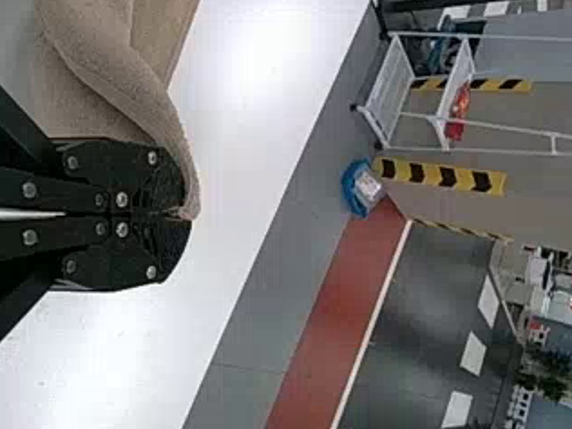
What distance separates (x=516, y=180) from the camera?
193.8 centimetres

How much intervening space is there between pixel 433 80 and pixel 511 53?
47.8cm

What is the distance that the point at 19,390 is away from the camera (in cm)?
40.0

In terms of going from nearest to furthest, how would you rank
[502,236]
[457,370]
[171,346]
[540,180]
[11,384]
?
[11,384] → [171,346] → [540,180] → [502,236] → [457,370]

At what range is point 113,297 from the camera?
45.5cm

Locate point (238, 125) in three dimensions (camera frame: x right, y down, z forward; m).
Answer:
(-0.064, -0.121, 0.542)

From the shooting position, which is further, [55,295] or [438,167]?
[438,167]

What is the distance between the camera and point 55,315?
16.20 inches

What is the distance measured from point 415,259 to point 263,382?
1.944 meters

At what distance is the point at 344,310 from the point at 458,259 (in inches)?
101.09

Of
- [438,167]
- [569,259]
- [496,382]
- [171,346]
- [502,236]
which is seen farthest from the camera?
[569,259]

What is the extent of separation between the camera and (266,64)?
22.11 inches

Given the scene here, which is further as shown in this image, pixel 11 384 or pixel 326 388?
pixel 326 388

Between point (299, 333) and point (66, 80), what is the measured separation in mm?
2018

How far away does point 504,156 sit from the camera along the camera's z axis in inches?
79.48

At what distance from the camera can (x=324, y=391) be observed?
2555 millimetres

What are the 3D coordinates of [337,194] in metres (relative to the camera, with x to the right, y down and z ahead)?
(0.299, -0.114, 2.232)

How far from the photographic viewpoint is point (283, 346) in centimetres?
210.0

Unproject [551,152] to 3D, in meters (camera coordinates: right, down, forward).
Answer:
(1.260, -0.293, 1.746)

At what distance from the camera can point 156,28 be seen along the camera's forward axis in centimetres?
40.9

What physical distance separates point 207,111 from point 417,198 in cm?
226.9

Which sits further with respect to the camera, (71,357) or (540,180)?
(540,180)

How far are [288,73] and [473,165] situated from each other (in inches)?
71.97
